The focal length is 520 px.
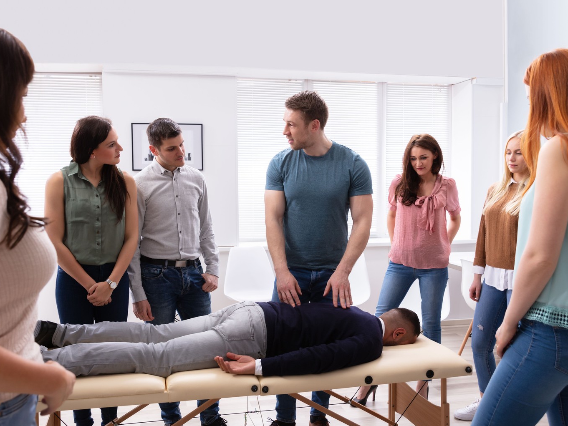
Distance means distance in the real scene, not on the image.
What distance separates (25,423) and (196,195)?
189 cm

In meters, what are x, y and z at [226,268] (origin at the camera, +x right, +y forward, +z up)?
(-0.45, 4.02, -0.44)

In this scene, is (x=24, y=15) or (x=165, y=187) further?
(x=24, y=15)

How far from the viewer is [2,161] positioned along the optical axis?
0.80 metres

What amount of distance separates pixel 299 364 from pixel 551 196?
3.51ft

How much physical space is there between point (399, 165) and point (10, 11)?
342 centimetres

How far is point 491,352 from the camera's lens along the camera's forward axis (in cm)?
247

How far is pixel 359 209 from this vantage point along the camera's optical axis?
7.87ft

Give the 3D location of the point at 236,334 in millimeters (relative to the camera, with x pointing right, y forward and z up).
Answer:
(-192, 2051, -484)

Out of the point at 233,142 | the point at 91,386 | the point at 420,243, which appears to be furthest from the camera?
the point at 233,142

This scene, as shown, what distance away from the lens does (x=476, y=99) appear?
469 cm

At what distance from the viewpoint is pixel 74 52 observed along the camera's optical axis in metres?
3.75

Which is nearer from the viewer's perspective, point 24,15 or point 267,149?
point 24,15

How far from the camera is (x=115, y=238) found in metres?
2.34

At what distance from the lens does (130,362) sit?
1936 mm

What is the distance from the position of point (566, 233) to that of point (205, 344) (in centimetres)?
131

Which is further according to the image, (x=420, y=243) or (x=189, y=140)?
(x=189, y=140)

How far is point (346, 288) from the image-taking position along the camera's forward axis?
89.5 inches

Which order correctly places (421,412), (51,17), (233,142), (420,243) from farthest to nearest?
(233,142), (51,17), (420,243), (421,412)

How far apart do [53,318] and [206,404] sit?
2518 millimetres

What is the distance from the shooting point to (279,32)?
401 cm

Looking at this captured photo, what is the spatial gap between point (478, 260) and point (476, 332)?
0.35 meters

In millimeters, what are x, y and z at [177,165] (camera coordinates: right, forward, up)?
(-529, 2561, 237)
